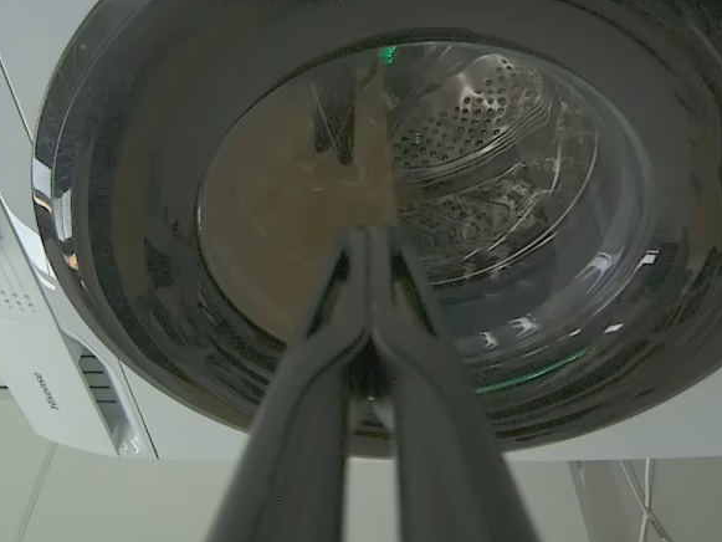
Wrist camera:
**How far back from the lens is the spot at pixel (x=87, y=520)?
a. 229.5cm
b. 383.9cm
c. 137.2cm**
c.

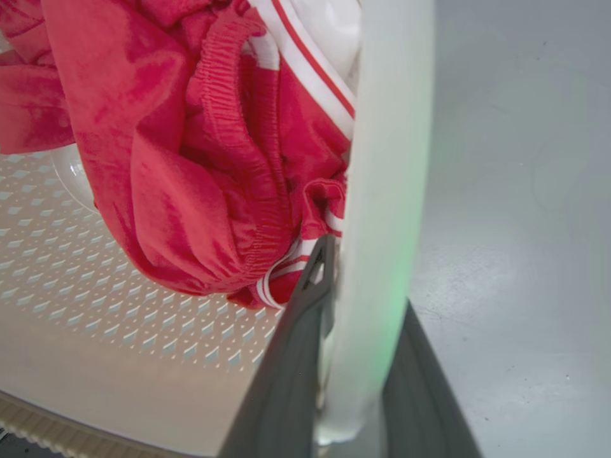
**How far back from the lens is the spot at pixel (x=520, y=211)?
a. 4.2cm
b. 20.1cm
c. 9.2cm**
b.

